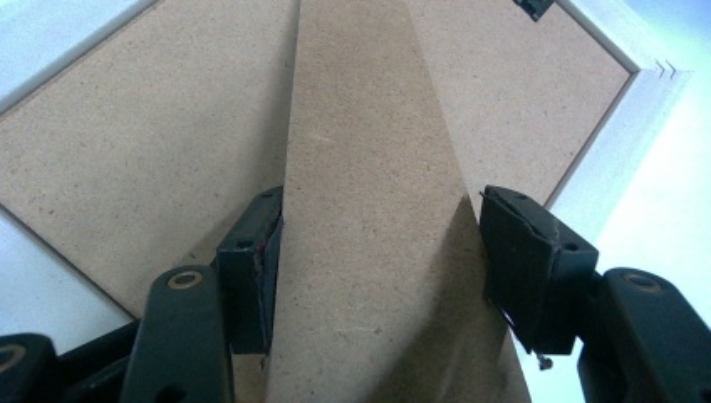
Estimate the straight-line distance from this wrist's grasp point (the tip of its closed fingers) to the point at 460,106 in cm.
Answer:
8.3

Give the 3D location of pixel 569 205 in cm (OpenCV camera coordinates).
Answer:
(9.5, 0.2, 16.2)

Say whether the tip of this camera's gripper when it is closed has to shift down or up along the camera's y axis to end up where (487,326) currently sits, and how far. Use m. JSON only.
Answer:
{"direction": "down", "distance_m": 0.021}

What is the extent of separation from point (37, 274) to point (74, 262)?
0.037 m

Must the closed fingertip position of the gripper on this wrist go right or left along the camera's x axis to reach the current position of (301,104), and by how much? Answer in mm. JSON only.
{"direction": "left", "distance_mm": 25}

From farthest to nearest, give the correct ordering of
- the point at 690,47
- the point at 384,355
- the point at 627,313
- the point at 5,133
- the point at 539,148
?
the point at 690,47
the point at 539,148
the point at 5,133
the point at 384,355
the point at 627,313

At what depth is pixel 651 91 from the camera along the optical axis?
182 millimetres

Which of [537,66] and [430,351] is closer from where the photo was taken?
[430,351]

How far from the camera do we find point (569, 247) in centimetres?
7.1

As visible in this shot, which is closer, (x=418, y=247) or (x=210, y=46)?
(x=418, y=247)

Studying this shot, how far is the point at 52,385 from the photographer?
0.177 feet

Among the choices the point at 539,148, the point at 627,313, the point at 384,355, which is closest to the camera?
the point at 627,313

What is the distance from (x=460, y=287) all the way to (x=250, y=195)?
0.075 meters

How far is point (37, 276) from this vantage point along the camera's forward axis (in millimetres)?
129

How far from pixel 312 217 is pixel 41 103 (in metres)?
0.110

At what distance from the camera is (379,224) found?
92 mm

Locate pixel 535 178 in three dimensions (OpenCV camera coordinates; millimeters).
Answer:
(80, -10, 162)

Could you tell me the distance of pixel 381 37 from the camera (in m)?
0.124

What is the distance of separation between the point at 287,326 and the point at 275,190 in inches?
1.41

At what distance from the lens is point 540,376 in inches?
5.51

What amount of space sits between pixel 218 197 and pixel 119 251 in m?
0.033

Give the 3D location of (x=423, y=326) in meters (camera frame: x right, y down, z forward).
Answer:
(0.015, 0.028, 0.082)

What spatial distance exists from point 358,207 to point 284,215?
19 millimetres

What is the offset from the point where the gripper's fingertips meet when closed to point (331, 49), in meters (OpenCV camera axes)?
(-0.018, -0.057, 0.005)

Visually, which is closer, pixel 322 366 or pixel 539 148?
pixel 322 366

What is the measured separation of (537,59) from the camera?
0.587 ft

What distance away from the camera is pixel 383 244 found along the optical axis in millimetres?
89
